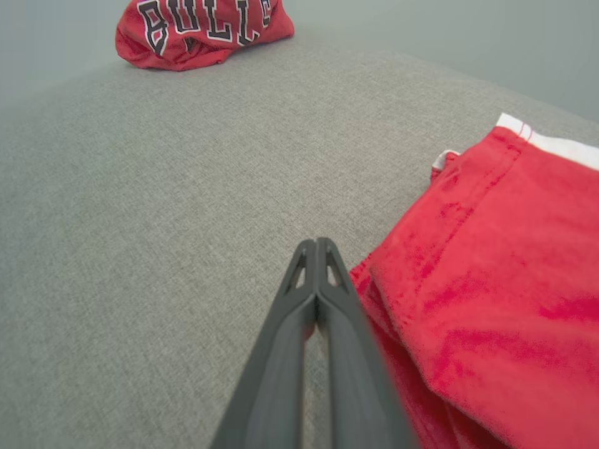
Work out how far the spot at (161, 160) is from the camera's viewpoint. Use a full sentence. The range from the camera to the spot at (161, 160) is 21.3 cm.
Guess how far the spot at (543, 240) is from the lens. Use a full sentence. From the lens, the spot at (543, 240) is about 12.9 cm away.
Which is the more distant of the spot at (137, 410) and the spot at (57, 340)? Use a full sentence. Comparing the spot at (137, 410) with the spot at (57, 340), the object at greater depth is the spot at (57, 340).
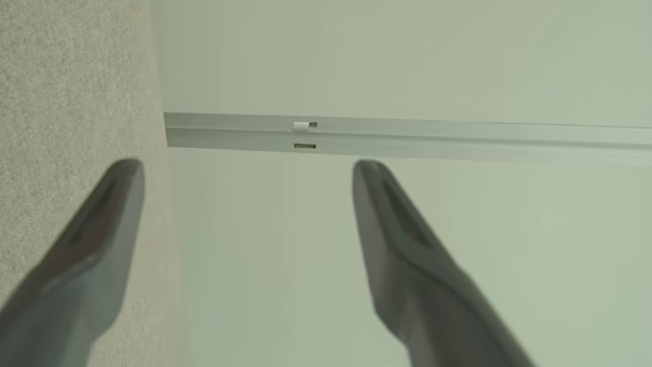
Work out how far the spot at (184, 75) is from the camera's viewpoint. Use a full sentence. The range from the camera to the spot at (184, 75) is 70.0 cm.
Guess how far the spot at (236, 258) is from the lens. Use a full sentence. From the lens, the spot at (236, 258) is about 92.8 cm away.
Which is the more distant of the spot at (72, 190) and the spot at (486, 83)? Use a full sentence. Comparing the spot at (72, 190) with the spot at (486, 83), the object at greater depth is the spot at (486, 83).
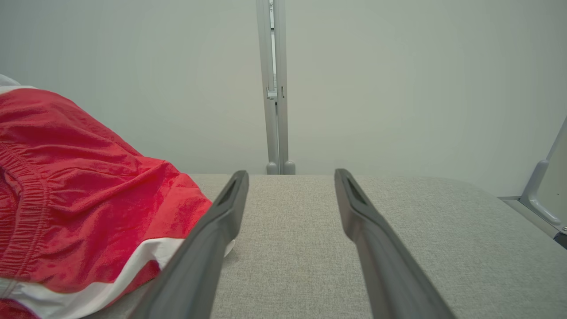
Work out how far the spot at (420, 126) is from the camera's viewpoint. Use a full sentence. The range from the camera to the spot at (420, 126) is 64.2 cm.
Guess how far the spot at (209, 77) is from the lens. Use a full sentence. From the lens, the spot at (209, 77) is about 62.7 cm away.
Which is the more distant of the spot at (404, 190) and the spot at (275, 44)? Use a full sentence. Comparing the spot at (404, 190) with the spot at (275, 44), the object at greater depth is the spot at (275, 44).
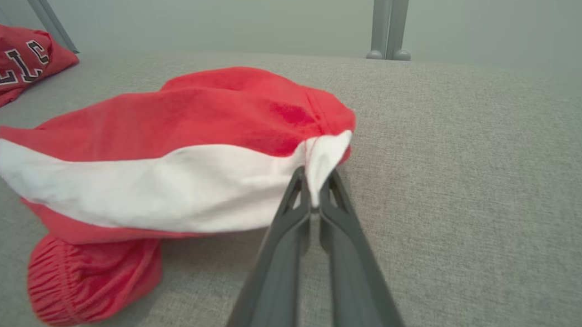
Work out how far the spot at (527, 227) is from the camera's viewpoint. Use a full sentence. The range from the camera to the spot at (527, 227) is 14.6 cm.
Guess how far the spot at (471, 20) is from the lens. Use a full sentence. From the lens, the spot at (471, 20) is about 47.6 cm away.
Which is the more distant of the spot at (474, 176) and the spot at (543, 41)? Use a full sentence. Comparing the spot at (474, 176) with the spot at (543, 41), the object at greater depth is the spot at (543, 41).
